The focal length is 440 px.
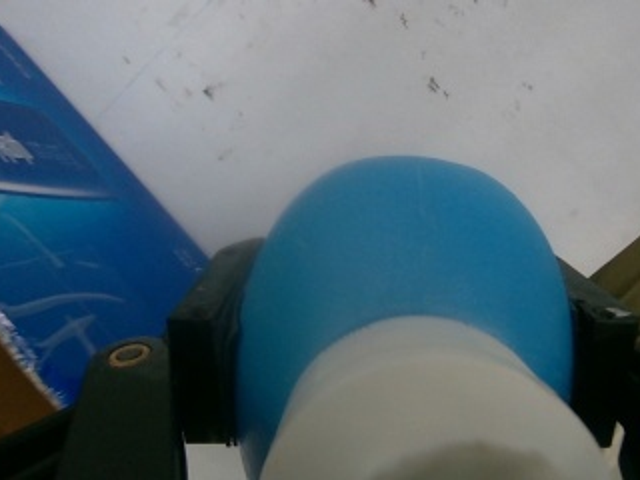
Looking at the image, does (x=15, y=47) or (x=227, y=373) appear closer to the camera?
(x=227, y=373)

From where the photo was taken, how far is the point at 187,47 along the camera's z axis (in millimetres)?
284

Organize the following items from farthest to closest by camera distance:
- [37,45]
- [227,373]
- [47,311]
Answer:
[37,45]
[47,311]
[227,373]

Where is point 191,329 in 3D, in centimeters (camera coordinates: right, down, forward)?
(-2.2, 1.5, 7.5)

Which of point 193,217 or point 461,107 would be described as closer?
point 461,107

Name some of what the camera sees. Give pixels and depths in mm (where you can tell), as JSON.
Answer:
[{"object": "blue box", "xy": [13, 201], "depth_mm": 178}, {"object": "bottle", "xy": [405, 261]}]

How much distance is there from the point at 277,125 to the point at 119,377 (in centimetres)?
23.9

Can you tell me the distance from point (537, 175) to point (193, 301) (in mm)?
259

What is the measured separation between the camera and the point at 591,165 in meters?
0.271

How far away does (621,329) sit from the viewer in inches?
2.87

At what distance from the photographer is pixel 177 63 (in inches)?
11.23

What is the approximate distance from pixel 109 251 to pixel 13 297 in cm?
6.4

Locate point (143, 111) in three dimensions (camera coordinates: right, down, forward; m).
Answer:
(-0.116, -0.085, 0.291)

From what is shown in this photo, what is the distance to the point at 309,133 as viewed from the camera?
0.930 feet

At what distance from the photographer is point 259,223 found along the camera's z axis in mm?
294

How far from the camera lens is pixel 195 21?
0.281 meters

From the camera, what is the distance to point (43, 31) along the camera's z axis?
29.1cm
